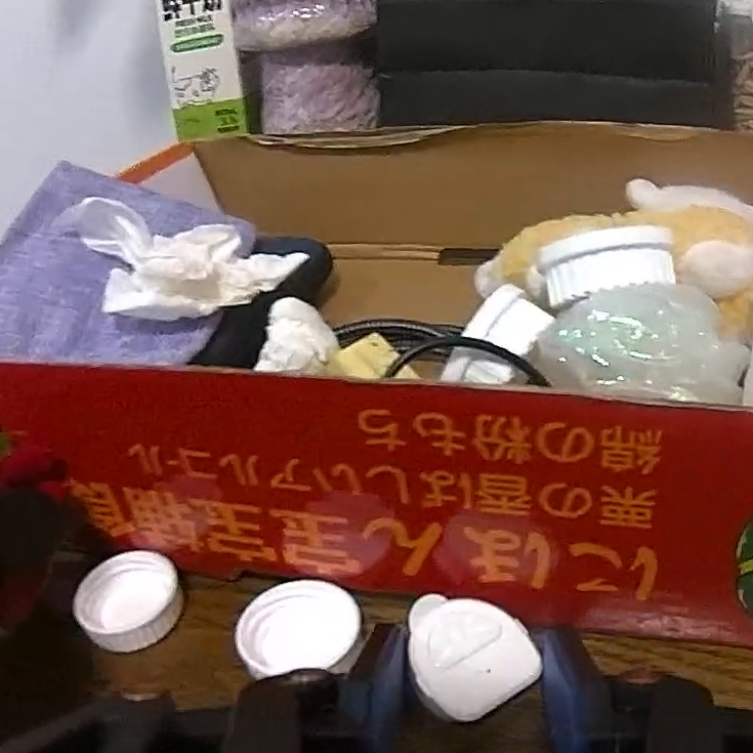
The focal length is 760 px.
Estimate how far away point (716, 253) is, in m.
0.229
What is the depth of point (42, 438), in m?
0.179
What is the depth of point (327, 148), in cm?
35.0
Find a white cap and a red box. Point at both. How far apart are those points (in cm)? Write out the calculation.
White cap: pixel (473, 661), depth ≈ 16.5 cm
Red box: pixel (473, 482), depth ≈ 15.6 cm
Offset in the image plane ≈ 4.0 cm
Depth offset = 16.5 - 15.6 = 0.9 cm
Distance = sqrt(offset in the image plane^2 + depth offset^2) = sqrt(4.0^2 + 0.9^2) = 4.1 cm
